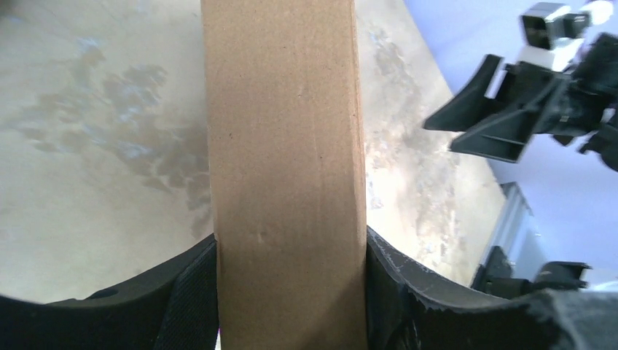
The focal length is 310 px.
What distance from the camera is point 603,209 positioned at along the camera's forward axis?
0.645 m

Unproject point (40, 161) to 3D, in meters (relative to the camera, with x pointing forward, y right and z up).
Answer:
(0.238, -0.210, 0.012)

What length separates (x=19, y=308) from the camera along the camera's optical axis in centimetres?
3.9

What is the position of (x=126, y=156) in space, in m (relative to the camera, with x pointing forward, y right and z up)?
(0.273, -0.165, 0.019)

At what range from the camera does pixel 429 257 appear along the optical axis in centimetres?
49.6

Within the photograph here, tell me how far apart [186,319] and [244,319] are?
0.107ft

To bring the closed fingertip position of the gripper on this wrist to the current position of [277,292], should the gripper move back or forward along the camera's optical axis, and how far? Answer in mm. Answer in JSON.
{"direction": "back", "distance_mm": 36}

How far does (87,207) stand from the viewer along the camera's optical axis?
0.817 feet

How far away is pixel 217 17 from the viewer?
11.4 cm

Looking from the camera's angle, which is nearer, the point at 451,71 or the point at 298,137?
the point at 298,137

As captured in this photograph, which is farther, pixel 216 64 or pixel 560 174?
pixel 560 174

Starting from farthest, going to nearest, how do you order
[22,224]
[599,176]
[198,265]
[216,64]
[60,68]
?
[599,176] > [60,68] > [22,224] > [216,64] > [198,265]

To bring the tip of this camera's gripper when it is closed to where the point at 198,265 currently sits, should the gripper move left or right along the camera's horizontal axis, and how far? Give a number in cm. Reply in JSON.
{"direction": "left", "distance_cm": 2.7}

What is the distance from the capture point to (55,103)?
25.1cm

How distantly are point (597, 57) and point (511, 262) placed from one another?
1.430 feet

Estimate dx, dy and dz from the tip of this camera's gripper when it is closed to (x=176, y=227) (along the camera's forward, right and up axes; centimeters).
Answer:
(13.8, -11.8, -2.2)

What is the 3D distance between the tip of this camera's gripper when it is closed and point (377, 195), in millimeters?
319

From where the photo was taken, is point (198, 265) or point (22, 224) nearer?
point (198, 265)

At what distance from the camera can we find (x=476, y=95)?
0.393 metres

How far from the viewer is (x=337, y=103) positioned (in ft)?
0.366

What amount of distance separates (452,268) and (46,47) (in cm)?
59.2

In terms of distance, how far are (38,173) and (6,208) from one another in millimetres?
31

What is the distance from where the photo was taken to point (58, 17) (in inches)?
10.37

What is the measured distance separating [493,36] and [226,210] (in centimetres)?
67.6

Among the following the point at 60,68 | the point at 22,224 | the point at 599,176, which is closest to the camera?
the point at 22,224

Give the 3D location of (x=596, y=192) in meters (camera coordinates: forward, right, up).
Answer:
(0.637, 0.582, -0.031)

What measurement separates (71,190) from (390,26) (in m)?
0.539
